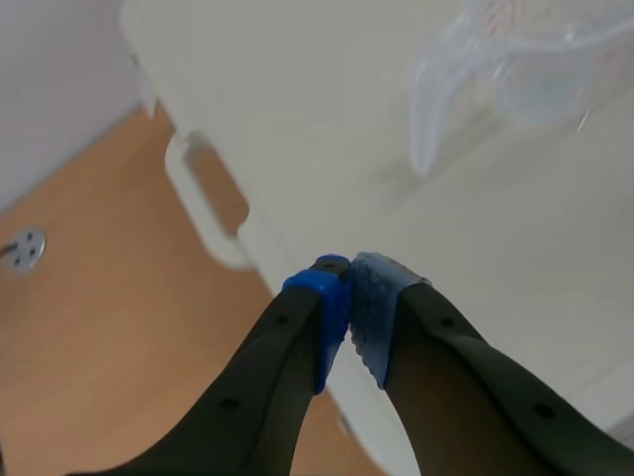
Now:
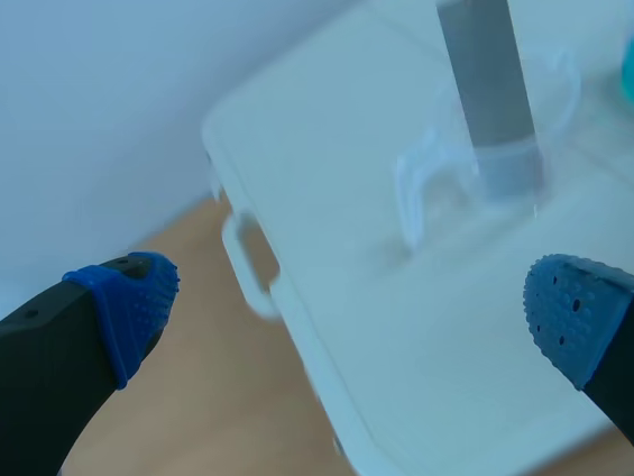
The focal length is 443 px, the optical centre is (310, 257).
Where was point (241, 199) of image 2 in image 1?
[188, 115]
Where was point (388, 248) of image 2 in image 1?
[392, 177]
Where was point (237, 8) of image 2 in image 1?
out of view
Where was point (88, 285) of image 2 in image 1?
on the gripper
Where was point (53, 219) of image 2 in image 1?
out of view
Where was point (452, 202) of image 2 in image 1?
[472, 115]
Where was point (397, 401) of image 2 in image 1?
hidden
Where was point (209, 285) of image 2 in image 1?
[149, 218]
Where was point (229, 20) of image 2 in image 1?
out of view
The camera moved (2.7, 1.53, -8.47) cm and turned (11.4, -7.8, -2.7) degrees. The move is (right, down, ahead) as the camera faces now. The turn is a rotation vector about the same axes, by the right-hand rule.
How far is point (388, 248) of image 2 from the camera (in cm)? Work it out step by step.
Same point in image 1: (392, 177)
Lens distortion: small
With the camera's turn undone = (392, 177) rotated by (-11.4, 7.8, 2.7) degrees = (456, 270)
Parallax in x = 456 - 388 = 68 px
Pixels from centre = 456 - 310 = 146 px
Depth = (focal length × move right - pixels from centre × move ahead) / parallax = (443 × 2.7 - 146 × (-8.47)) / 68 = (1196.1 - (-1236.62)) / 68 = 2432.72 / 68 = 35.8 cm
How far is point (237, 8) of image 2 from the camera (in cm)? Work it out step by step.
Same point in image 1: out of view, so can't triangulate
Estimated depth ≈ 67.7 cm
